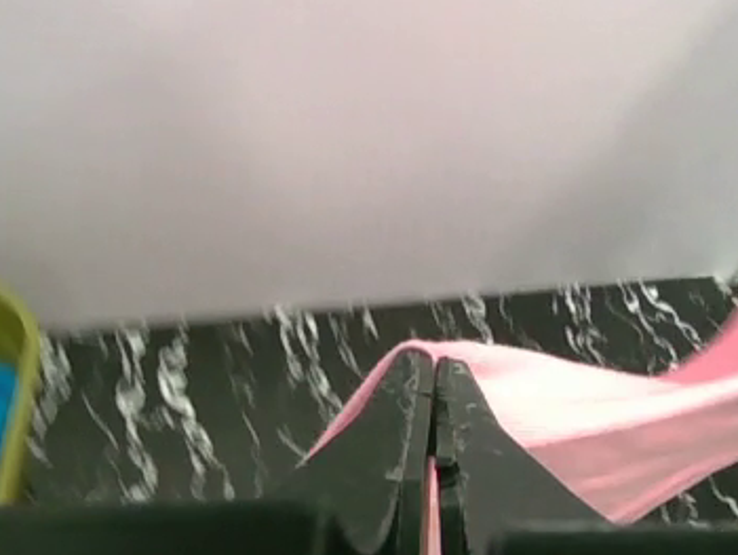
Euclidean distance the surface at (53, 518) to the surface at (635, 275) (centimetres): 107.3
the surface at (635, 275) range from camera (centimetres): 104.5
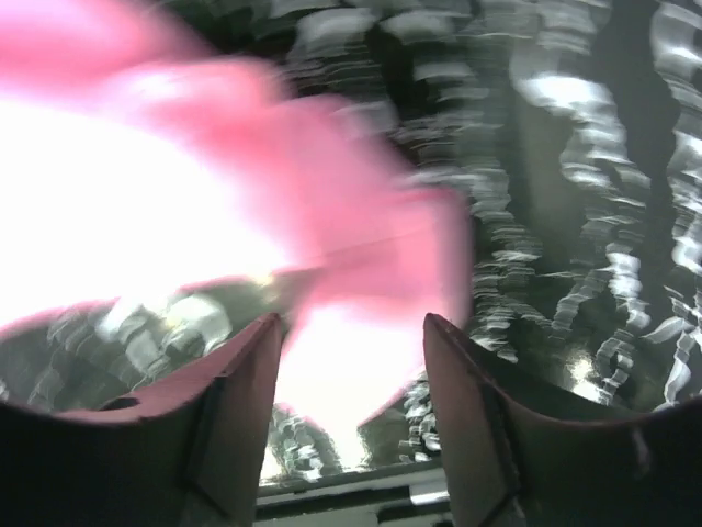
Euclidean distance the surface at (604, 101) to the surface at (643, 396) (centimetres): 19.8
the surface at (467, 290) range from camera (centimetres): 23.9
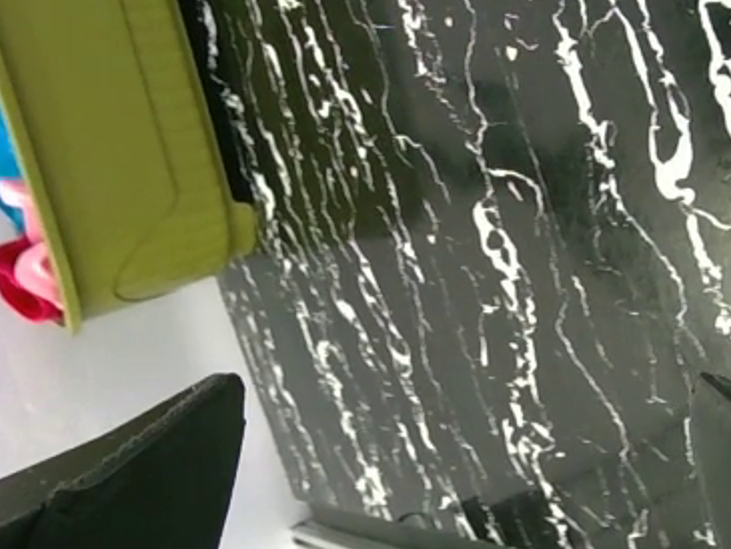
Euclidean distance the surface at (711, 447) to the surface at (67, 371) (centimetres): 82.7
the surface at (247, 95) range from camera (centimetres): 64.9
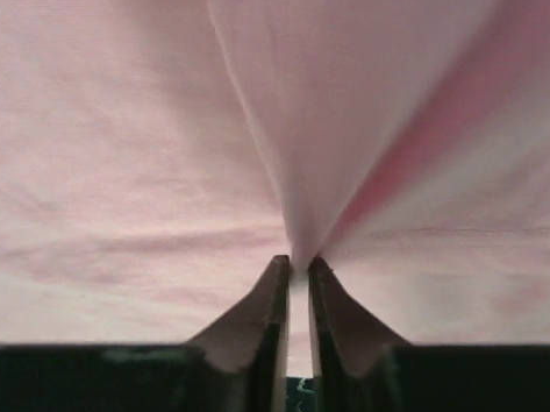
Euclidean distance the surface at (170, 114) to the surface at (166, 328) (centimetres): 14.1
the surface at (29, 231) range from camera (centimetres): 19.0
